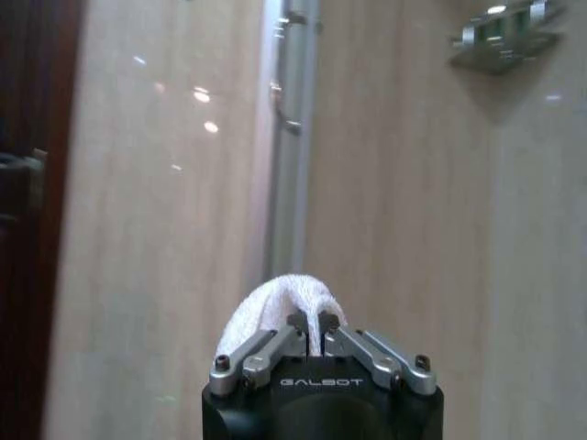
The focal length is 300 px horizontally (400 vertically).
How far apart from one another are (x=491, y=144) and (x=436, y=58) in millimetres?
311

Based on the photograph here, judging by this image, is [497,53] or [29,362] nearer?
[29,362]

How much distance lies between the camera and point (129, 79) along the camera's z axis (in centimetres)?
85.1

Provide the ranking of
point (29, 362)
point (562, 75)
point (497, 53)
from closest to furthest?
point (29, 362) < point (562, 75) < point (497, 53)

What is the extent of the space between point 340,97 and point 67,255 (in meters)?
0.870

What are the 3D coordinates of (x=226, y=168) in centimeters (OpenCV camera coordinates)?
(-21.4, -12.8, 88.7)

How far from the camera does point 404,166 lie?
1.006 m

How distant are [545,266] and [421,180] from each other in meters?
0.392

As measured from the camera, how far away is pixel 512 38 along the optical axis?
95.3cm

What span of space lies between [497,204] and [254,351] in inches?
44.88

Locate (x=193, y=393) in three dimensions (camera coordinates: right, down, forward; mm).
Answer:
(-294, 358, 836)

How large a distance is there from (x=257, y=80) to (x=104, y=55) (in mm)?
436

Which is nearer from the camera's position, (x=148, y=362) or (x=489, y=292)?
(x=148, y=362)

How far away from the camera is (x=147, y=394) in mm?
819

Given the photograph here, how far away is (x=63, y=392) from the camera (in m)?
0.790

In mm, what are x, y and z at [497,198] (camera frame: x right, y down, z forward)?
(699, -70, 1037)

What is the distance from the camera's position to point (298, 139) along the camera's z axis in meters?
0.912

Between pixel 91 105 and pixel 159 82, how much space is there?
18.9 centimetres

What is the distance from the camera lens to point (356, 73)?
0.979m

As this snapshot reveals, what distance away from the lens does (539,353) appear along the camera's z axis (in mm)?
843

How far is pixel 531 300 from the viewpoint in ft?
2.897

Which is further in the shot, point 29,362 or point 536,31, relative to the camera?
point 536,31

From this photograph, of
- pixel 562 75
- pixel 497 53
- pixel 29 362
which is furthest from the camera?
pixel 497 53
